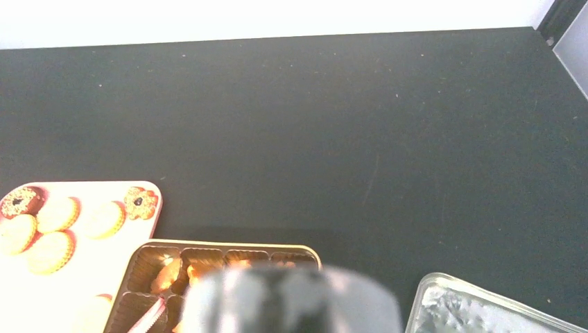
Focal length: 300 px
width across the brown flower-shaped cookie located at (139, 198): 1.6 in.
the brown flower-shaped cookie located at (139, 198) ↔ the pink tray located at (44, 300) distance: 5.4 in.
